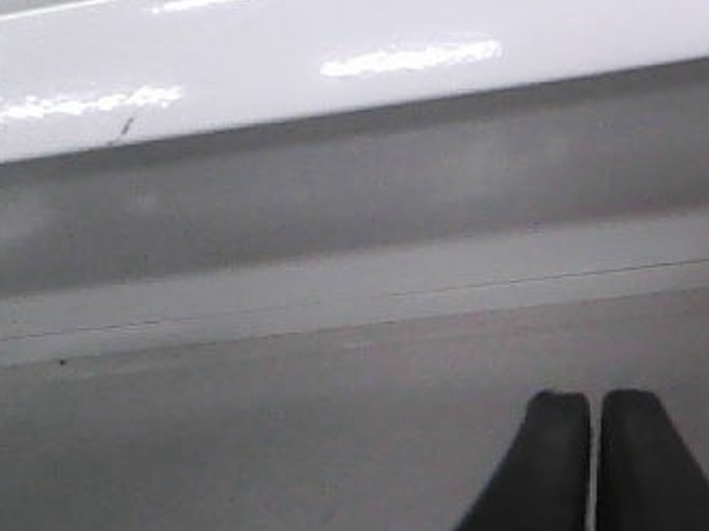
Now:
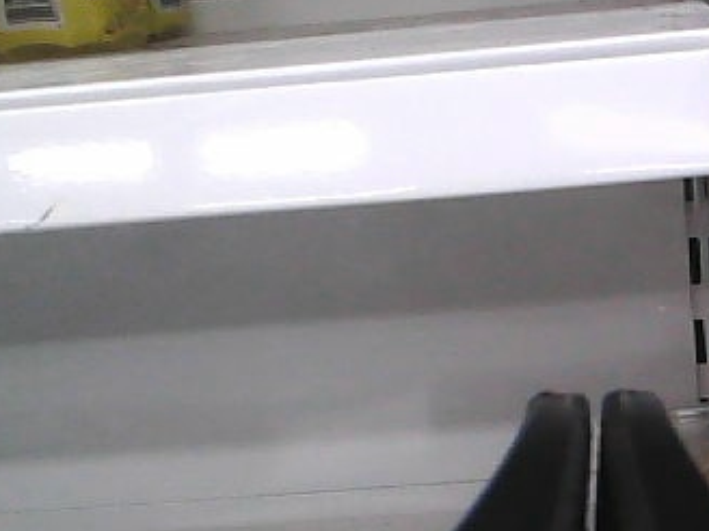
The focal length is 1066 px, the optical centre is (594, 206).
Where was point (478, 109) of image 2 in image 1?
out of view
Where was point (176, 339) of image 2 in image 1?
[311, 150]
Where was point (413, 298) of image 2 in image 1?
[545, 92]
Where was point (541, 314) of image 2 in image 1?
[682, 98]
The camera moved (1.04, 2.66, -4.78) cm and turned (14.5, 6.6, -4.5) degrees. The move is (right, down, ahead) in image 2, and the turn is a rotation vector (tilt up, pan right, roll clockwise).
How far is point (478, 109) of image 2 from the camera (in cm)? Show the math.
Same point in image 1: out of view, so can't triangulate
Depth by eye ≈ 24.2 cm
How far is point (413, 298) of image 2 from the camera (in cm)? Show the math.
Same point in image 1: (545, 92)
Lens distortion: small
With the camera's turn undone = (545, 92) rotated by (-14.5, -6.6, 4.5) degrees = (418, 355)
Parallax in y = 355 − 298 = 57 px
Pixels from centre = 355 − 206 = 149 px
Depth = (focal length × move down − pixels from centre × move ahead) ÷ parallax = (1066 × 2.66 − 149 × (-4.78)) ÷ 57 = (2835.56 − (-712.22)) ÷ 57 = 3547.78 ÷ 57 = 62.2 cm
